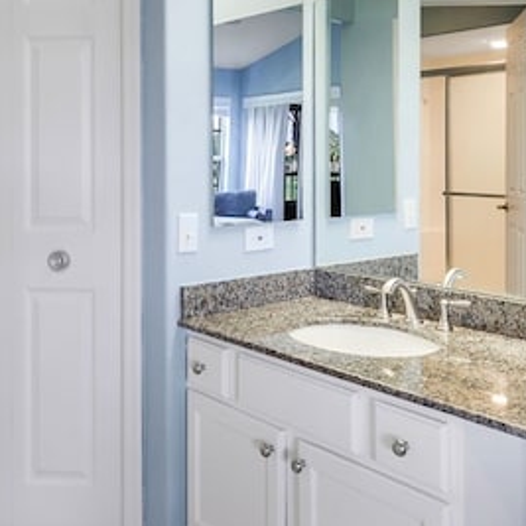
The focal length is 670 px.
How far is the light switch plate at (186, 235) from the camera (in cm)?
205.7
